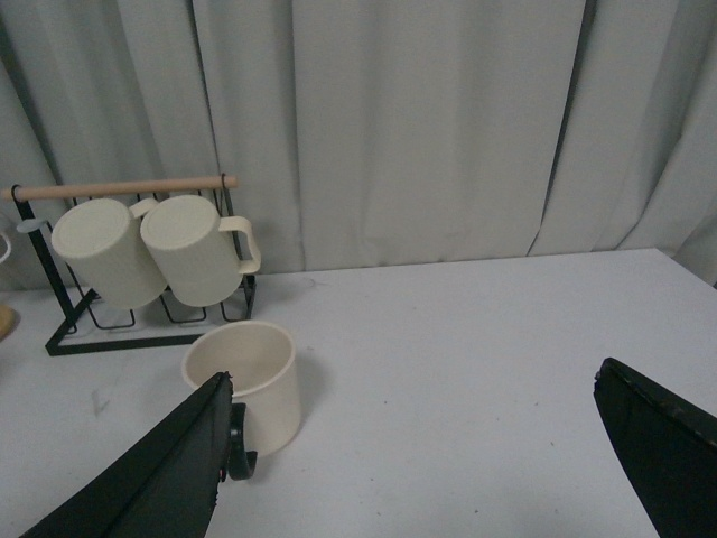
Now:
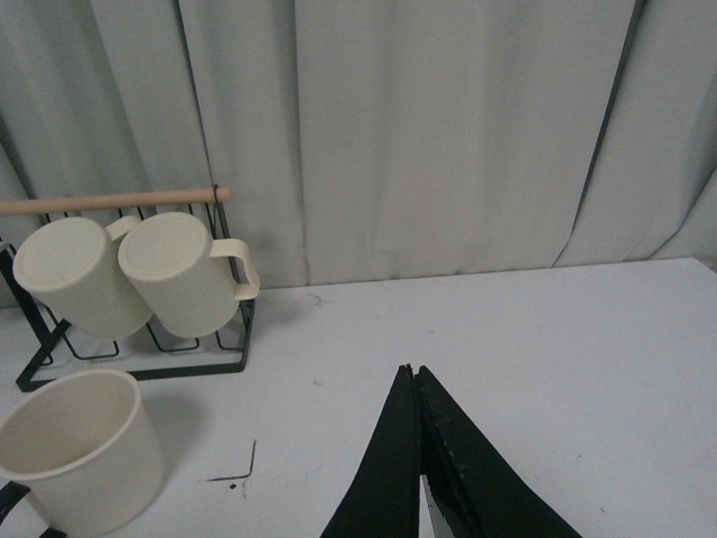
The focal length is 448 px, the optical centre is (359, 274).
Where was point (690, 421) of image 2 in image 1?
hidden
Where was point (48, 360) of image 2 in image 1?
[73, 329]
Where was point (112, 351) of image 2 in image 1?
[129, 322]
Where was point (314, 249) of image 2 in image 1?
[309, 236]
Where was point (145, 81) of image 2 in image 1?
[165, 84]
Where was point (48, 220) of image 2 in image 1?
[76, 203]
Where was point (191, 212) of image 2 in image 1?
[201, 196]
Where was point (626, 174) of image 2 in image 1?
[586, 169]
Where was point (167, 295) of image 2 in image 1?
[181, 264]
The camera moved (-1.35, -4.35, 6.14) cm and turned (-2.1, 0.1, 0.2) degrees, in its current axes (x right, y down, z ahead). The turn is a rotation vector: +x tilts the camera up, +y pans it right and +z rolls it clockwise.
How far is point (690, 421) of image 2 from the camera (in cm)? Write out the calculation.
Match in image 1: hidden, so can't triangulate
Estimated depth ≈ 39.7 cm
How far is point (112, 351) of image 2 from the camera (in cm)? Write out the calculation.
Match in image 1: (129, 322)
Lens distortion: small
With the camera's turn undone = (129, 322) rotated by (2.1, -0.1, -0.2) degrees = (129, 306)
Parallax in y = 306 - 351 = -45 px
Pixels from centre = 306 - 274 = 32 px
Depth = (focal length · move down - pixels from centre · move ahead) / parallax = (448 · (-4.35) - 32 · 6.14) / (-45) = (-1948.8 - 196.48) / (-45) = -2145.28 / (-45) = 47.7 cm
